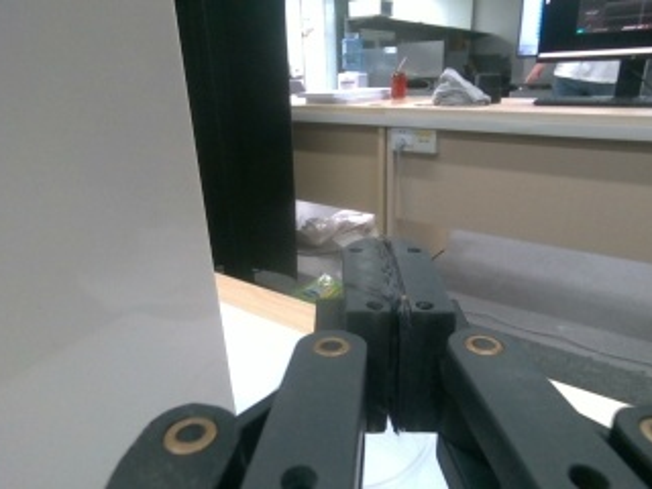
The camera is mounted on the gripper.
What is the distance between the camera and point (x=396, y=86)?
73.8 inches
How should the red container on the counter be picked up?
Upright, with a gentle grip around its sides.
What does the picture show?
A dark robotic gripper points into an office-like room, with a large pale panel on the left and a long counter holding a red container and a monitor in the background.
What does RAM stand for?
Random-access memory.
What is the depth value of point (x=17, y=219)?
3.4 inches
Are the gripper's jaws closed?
Yes, they're pressed together.
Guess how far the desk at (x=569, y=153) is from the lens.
48.7 inches
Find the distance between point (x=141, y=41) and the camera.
4.0 inches
